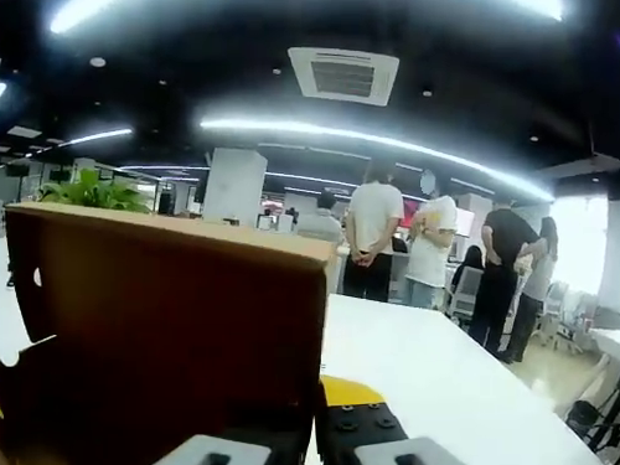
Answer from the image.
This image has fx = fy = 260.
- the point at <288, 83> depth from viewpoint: 2.6 m
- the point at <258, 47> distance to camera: 2.0 m
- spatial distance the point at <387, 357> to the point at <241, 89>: 3.2 m
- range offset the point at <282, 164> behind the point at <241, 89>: 2.3 m
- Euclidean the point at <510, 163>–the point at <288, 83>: 3.5 m
